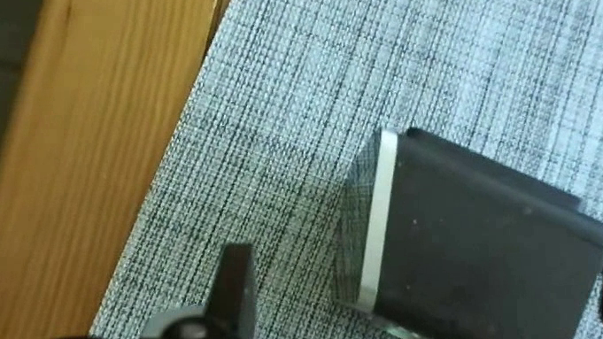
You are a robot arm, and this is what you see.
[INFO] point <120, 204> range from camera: 299 mm
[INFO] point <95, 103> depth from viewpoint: 304 mm
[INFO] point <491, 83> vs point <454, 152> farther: point <491, 83>
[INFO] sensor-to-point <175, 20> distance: 312 mm
